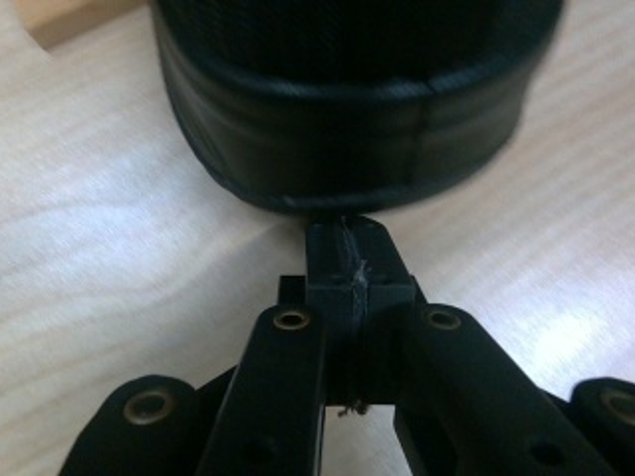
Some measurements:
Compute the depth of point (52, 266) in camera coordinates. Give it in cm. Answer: ~11.3 centimeters
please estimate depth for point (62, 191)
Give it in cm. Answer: ~11.7 centimeters
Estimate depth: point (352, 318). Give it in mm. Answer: ~80 millimeters
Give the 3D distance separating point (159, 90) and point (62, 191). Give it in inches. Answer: ~1.6 inches
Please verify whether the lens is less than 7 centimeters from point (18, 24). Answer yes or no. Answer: No
